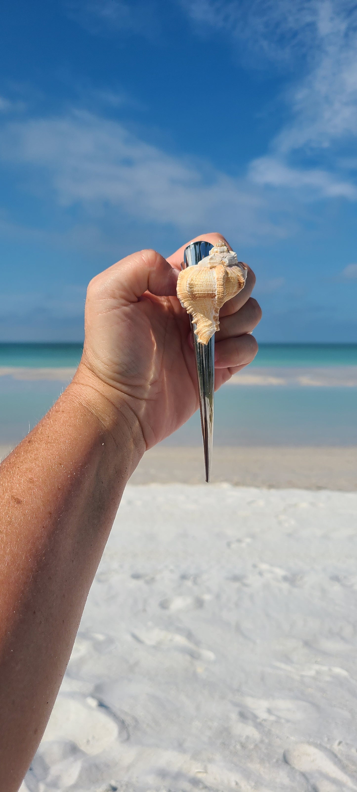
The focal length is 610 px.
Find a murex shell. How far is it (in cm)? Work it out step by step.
Location: (210, 288)
Edges: (198, 340), (225, 244)
Size in the image = √((225 − 198)² + (340 − 244)²) = 100 px
Real size ≈ 5.8 cm
Depth = focal length × real size / size in the image = 610 × 5.8 / 100 = 35.4 cm
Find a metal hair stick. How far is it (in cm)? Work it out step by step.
Location: (204, 364)
Edges: (197, 243), (209, 481)
Size in the image = √((209 − 197)² + (481 − 243)²) = 238 px
Real size ≈ 14.9 cm
Depth = focal length × real size / size in the image = 610 × 14.9 / 238 = 38.2 cm
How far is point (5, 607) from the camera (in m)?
0.27
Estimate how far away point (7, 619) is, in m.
0.27
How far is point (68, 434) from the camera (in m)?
0.34
